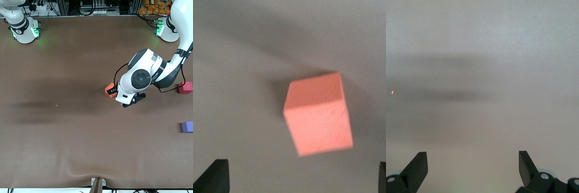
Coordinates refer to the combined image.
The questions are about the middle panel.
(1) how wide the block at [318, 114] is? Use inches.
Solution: I'd estimate 2.5 in.
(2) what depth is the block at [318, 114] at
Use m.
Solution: It's about 0.250 m away.
